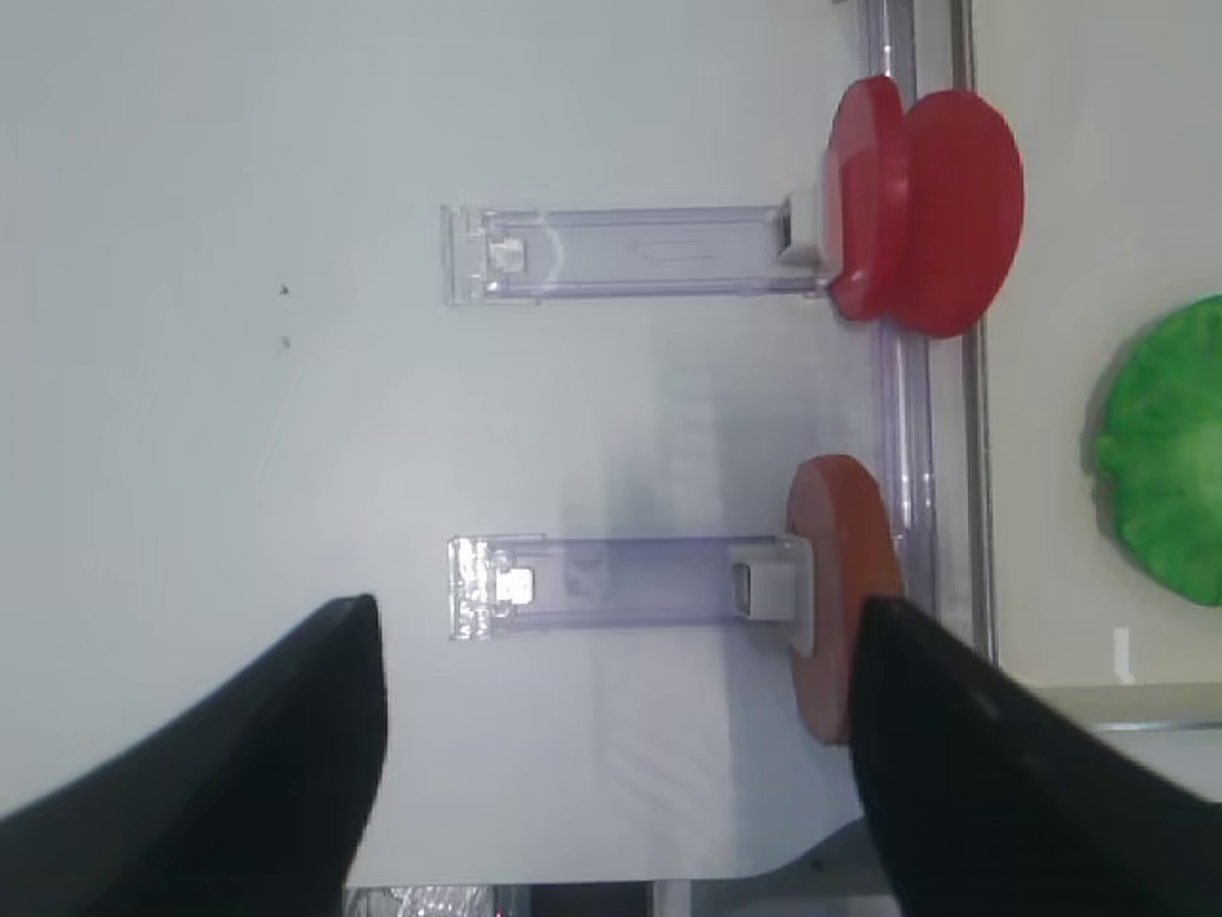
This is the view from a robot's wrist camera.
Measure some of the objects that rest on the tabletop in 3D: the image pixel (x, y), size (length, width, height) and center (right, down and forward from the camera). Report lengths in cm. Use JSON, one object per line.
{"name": "clear plastic slider rail", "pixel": [711, 251], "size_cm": [14.6, 3.7, 4.1], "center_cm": [0.9, -8.0, 34.2]}

